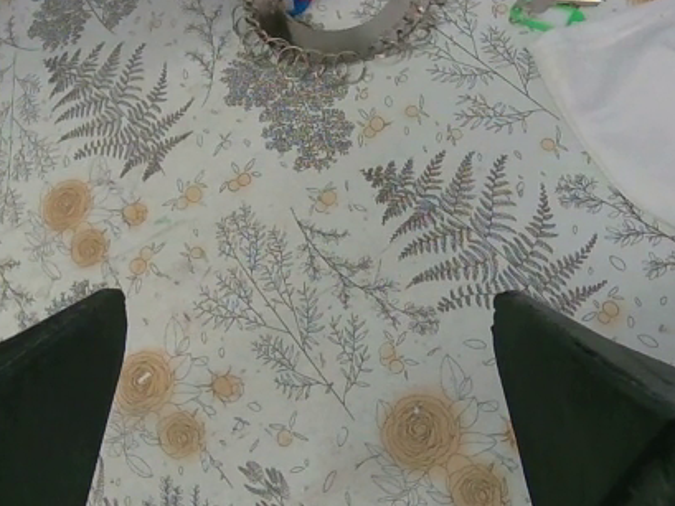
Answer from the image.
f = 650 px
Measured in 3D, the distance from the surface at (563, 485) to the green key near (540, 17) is 38 centimeters.
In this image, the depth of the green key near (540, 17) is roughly 43 centimeters.
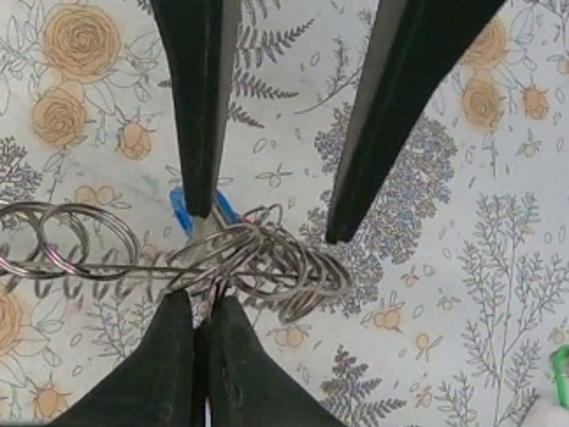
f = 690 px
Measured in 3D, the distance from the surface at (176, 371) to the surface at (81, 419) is 2 centimeters.
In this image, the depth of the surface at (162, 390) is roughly 9 centimeters.
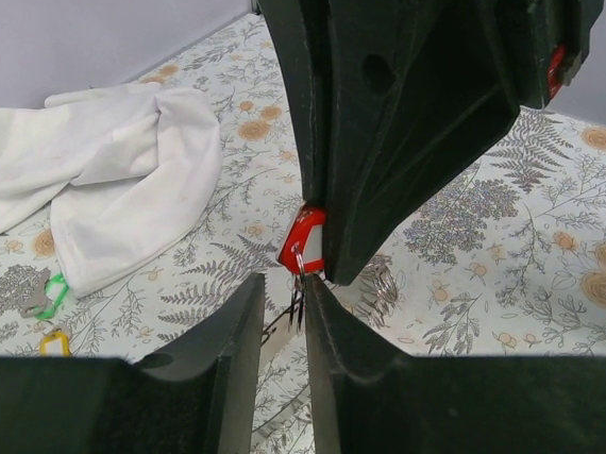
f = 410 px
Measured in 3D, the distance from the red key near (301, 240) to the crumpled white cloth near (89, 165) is 40 centimeters.
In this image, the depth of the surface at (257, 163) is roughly 49 centimeters.
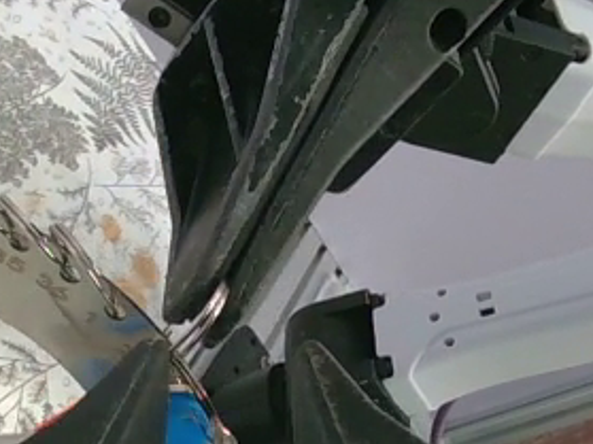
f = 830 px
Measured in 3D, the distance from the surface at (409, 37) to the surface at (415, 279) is 70 centimeters.
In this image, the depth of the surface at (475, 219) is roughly 81 centimeters.
